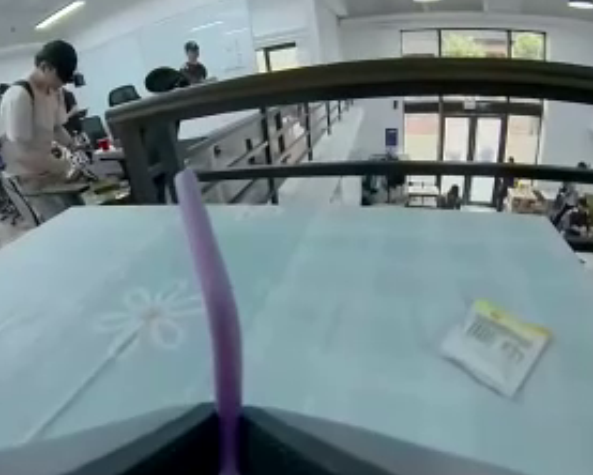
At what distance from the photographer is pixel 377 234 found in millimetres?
538

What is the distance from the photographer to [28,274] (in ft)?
1.685

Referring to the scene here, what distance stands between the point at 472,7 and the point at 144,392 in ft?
23.531

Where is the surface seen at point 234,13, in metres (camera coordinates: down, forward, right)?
(-3.364, 4.251, -0.814)

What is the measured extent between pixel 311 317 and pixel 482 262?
26.1 centimetres

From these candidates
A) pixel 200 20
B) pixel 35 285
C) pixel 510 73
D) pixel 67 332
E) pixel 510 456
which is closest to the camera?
pixel 510 456

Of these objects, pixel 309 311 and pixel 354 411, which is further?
pixel 309 311

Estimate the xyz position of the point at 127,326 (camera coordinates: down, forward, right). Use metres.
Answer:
(0.117, 0.376, -0.219)

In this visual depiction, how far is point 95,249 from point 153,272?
0.216 meters

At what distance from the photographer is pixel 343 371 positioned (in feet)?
0.969

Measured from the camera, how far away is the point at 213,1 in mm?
4159

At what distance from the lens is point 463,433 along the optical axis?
0.226m

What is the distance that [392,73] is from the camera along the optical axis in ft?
2.117

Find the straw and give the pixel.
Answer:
[219,294]

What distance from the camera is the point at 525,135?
641.9cm

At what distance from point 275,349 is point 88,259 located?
45.7 centimetres

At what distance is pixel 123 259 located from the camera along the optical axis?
1.781 feet

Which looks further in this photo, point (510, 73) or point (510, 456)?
point (510, 73)
